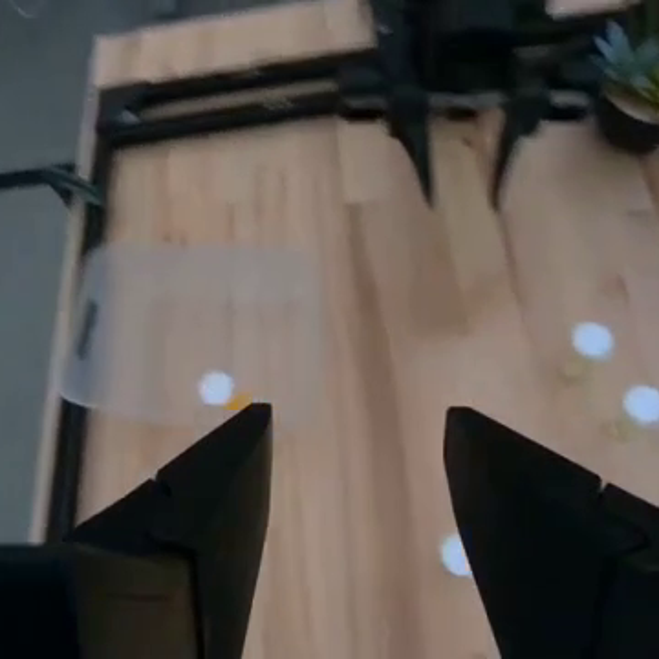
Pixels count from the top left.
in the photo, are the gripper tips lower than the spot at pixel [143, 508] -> no
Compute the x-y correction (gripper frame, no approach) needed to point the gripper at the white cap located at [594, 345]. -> 19.2 cm right and 9.8 cm down
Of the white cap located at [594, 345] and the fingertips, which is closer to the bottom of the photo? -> the fingertips
